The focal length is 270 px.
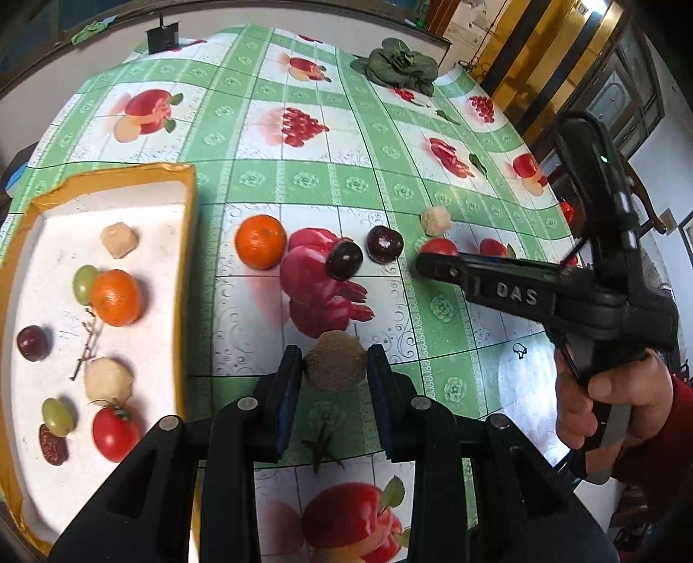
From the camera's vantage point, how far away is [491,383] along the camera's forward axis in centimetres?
18.8

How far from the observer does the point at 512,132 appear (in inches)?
14.70

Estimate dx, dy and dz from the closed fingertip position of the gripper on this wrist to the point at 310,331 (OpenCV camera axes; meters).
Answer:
(-0.015, -0.003, 0.043)

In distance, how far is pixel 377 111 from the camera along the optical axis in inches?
13.21

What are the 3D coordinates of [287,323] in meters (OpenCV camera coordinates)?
(-0.030, 0.026, 0.172)

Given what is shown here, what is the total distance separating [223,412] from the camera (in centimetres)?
7.0

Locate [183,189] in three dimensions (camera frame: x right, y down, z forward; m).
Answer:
(-0.114, -0.072, 0.171)

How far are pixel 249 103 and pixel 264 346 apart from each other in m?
0.302

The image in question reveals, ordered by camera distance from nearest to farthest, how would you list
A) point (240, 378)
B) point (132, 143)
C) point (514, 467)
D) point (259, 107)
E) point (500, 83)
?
point (514, 467), point (240, 378), point (132, 143), point (259, 107), point (500, 83)

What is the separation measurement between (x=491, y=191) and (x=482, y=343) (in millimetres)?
242

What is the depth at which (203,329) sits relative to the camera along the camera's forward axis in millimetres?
155

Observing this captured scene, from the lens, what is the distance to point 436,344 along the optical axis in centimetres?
19.1

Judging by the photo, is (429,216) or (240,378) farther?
(429,216)

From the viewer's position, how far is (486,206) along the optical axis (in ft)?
0.971

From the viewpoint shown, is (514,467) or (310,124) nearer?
(514,467)

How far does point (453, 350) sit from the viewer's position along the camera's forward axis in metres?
0.193

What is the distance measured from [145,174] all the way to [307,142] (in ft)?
0.560

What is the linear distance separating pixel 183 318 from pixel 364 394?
4.69 inches

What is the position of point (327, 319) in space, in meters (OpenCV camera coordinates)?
(-0.004, 0.024, 0.180)

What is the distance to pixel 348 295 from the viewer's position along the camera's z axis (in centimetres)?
19.1

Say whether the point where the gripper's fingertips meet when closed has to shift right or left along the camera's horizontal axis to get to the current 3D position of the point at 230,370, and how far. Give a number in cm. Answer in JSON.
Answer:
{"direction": "left", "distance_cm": 6.2}

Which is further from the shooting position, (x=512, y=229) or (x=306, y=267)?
(x=512, y=229)

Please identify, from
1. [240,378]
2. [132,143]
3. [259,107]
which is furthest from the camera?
[259,107]

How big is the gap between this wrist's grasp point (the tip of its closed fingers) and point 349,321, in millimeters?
54

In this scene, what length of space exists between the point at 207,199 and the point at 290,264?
3.70 inches

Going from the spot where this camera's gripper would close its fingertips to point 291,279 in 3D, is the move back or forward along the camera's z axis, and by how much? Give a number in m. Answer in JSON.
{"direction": "forward", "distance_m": 0.056}

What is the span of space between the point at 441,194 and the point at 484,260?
172 mm
